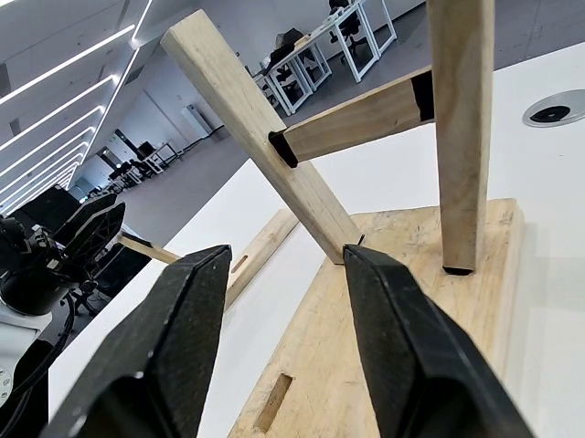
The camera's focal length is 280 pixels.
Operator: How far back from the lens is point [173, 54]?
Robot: around 19 centimetres
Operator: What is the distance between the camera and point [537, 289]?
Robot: around 17 centimetres
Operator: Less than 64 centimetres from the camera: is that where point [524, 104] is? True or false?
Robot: true
